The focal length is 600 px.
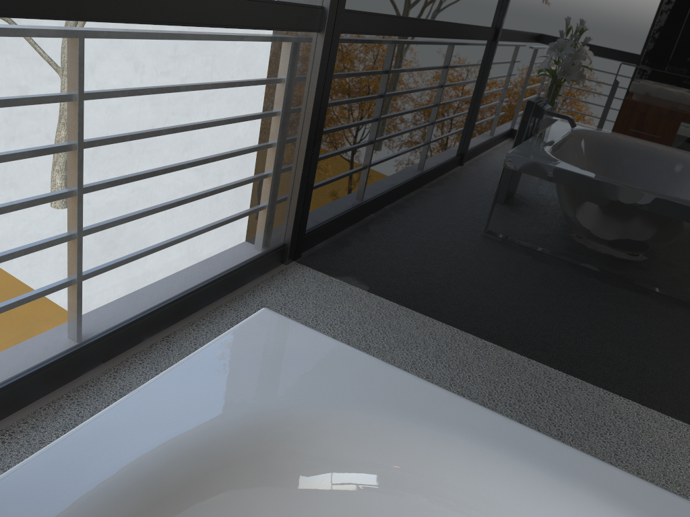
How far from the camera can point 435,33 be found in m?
2.13

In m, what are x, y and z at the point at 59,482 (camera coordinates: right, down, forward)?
(-0.38, 0.31, 0.80)

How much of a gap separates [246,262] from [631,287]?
4.66ft

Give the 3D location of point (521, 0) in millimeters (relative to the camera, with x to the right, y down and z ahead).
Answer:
(584, -833, 1972)

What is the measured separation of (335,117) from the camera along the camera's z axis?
7.91ft

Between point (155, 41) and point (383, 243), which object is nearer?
point (383, 243)

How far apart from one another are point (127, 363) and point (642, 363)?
1.76 metres

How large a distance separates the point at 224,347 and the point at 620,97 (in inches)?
59.8

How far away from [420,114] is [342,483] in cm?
156

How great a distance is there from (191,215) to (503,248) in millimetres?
1996

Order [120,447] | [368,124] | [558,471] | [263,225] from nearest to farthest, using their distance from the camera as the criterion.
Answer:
[120,447], [558,471], [368,124], [263,225]

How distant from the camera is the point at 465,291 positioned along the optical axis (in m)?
2.37

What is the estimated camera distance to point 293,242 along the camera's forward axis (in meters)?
2.64

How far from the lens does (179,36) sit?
183 inches

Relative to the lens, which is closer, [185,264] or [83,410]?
[83,410]

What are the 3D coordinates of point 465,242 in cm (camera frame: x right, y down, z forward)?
(47, -4, 231)

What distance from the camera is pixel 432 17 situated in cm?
212

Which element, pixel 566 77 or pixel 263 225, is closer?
pixel 566 77

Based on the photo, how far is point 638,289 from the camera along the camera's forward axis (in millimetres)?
2066

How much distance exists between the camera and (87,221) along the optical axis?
297cm

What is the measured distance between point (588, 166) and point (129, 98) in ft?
7.38

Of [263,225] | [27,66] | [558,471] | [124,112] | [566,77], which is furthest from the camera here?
[263,225]

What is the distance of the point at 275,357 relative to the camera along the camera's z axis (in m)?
1.16
